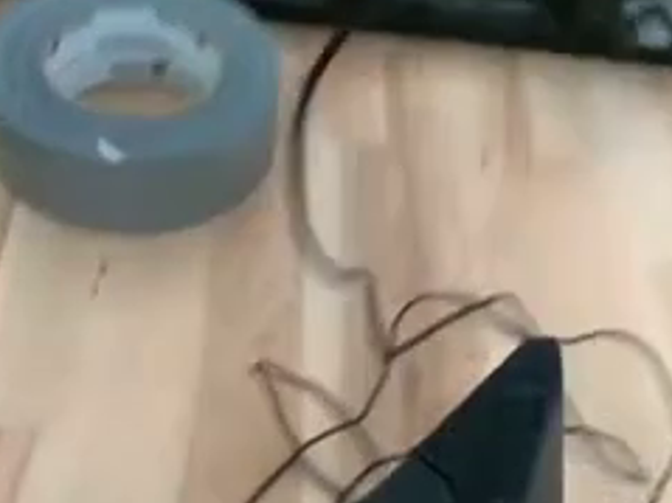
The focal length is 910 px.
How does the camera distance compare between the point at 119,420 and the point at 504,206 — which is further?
the point at 504,206

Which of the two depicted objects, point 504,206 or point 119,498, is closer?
point 119,498

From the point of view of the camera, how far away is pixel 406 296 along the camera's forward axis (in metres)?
0.448

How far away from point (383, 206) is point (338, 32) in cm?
14.1

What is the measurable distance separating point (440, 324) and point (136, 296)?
0.448 ft

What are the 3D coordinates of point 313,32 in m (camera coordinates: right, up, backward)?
(-0.011, 0.133, -0.566)

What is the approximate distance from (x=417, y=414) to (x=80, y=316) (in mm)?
151

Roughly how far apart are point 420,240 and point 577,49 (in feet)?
0.659

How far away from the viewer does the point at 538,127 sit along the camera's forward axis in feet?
1.753

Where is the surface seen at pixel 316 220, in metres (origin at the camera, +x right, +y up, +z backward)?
(-0.007, 0.016, -0.474)

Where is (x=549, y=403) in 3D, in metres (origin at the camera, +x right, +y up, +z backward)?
(0.020, -0.015, -0.086)

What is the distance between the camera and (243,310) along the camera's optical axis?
0.436 meters

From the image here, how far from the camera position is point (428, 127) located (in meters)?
0.524

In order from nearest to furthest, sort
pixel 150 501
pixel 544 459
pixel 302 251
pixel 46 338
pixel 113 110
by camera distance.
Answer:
pixel 544 459
pixel 150 501
pixel 46 338
pixel 302 251
pixel 113 110

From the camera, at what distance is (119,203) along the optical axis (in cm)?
44.1

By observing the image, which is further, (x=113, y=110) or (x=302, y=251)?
(x=113, y=110)

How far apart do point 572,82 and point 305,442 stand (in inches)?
11.81

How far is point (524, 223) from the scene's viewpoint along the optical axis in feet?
1.593

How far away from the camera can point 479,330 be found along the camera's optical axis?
439mm

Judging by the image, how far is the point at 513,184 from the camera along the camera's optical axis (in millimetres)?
503

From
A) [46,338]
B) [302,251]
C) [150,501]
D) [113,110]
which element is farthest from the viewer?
[113,110]

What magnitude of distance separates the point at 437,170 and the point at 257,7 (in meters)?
0.153

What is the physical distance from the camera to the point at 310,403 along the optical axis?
40.8cm
